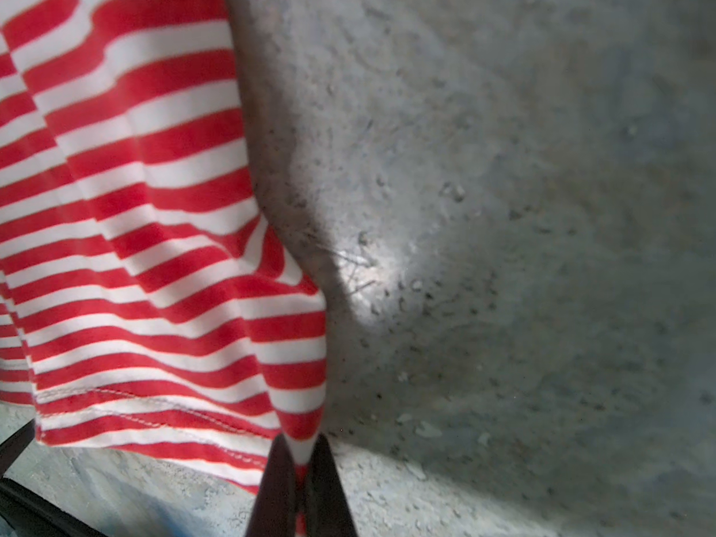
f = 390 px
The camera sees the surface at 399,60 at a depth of 6cm.
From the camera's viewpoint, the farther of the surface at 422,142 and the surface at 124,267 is the surface at 124,267.
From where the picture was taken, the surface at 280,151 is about 7cm away.
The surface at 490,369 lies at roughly 8cm from the camera.
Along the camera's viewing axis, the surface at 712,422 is 7cm out.
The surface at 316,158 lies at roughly 7cm from the camera.
